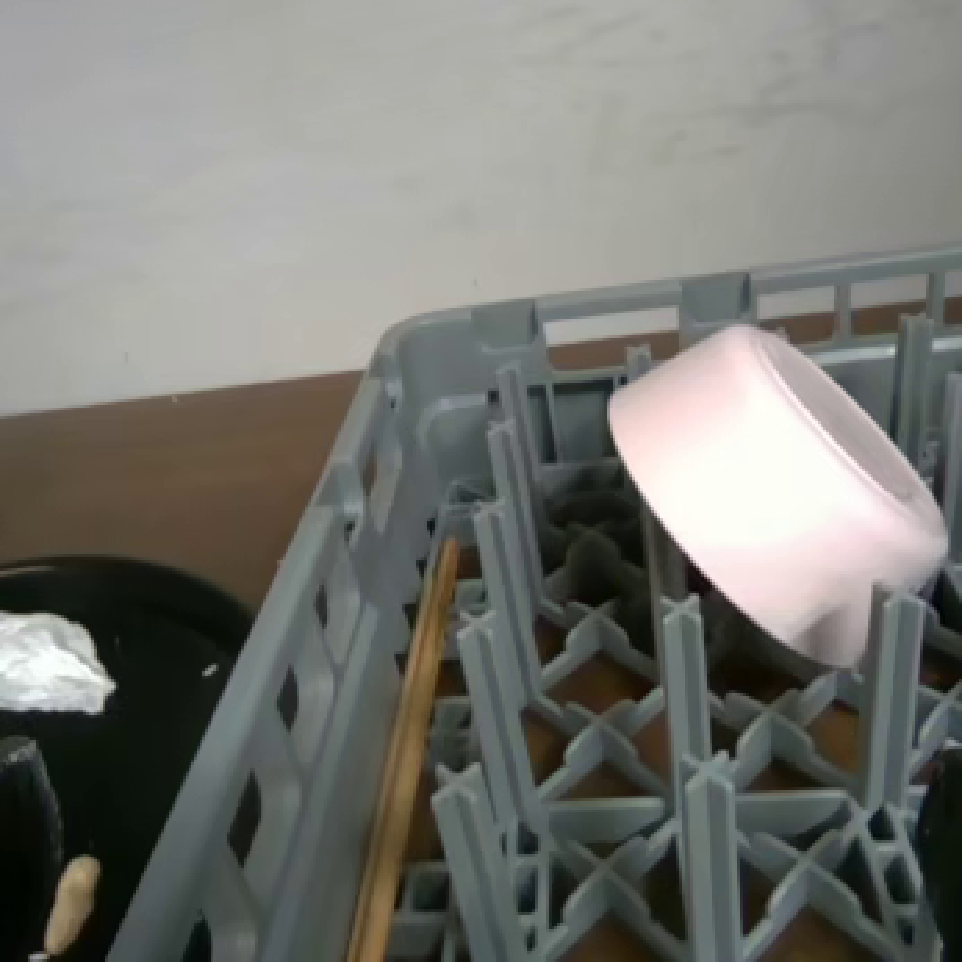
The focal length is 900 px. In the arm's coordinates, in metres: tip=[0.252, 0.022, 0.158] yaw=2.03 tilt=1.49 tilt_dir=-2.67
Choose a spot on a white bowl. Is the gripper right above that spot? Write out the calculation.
White bowl: at (788, 494)
Going straight down, the gripper lands: below the picture
Gap right in the picture ≈ 0.078 m
Gap up in the picture ≈ 0.152 m
Picture right, in the arm's axes = (cos(yaw), sin(yaw)) = (cos(2.03), sin(2.03)) = (-0.443, 0.896)
Picture up, in the arm's axes = (-sin(yaw), cos(yaw)) = (-0.896, -0.443)
Move = gap right × picture right + gap up × picture up = 0.078 × (-0.443, 0.896) + 0.152 × (-0.896, -0.443) = (-0.171, 0.003) m
Target = tip + move = (0.252, 0.022) + (-0.171, 0.003) = (0.081, 0.025) m
Length of the move = √((-0.171)² + 0.003²) = 0.171 m
Lined up (within 0.02 m)? 0.171 ≥ 0.02, so no
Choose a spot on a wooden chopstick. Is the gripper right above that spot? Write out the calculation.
Wooden chopstick: at (392, 813)
Going straight down, the gripper lands: below the picture
Gap right in the picture ≈ -0.051 m
Gap up in the picture ≈ 0.118 m
Picture right, in the arm's axes = (cos(yaw), sin(yaw)) = (cos(2.03), sin(2.03)) = (-0.443, 0.896)
Picture up, in the arm's axes = (-sin(yaw), cos(yaw)) = (-0.896, -0.443)
Move = gap right × picture right + gap up × picture up = -0.051 × (-0.443, 0.896) + 0.118 × (-0.896, -0.443) = (-0.083, -0.098) m
Target = tip + move = (0.252, 0.022) + (-0.083, -0.098) = (0.169, -0.076) m
Length of the move = √((-0.083)² + (-0.098)²) = 0.128 m
Lined up (within 0.02 m)? 0.128 ≥ 0.02, so no
